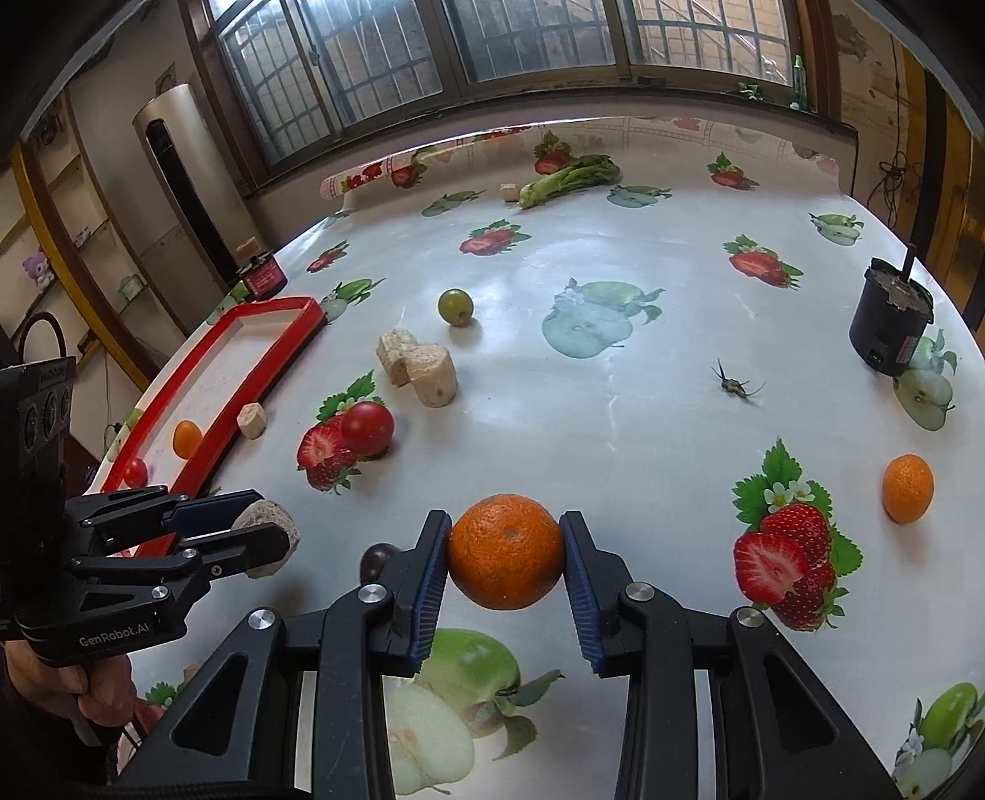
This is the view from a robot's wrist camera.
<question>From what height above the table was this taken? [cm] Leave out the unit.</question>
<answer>16.1</answer>
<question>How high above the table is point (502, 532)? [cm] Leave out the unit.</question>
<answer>6.2</answer>
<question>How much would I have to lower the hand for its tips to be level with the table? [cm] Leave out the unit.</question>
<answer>4.0</answer>
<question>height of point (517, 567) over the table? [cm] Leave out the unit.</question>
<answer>5.9</answer>
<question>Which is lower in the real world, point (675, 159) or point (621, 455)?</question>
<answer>point (621, 455)</answer>
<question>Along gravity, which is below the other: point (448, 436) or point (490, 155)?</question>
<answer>point (448, 436)</answer>
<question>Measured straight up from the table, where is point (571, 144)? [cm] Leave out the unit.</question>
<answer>4.2</answer>
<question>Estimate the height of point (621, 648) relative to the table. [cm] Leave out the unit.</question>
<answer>7.7</answer>
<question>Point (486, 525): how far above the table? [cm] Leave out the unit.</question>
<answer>6.2</answer>
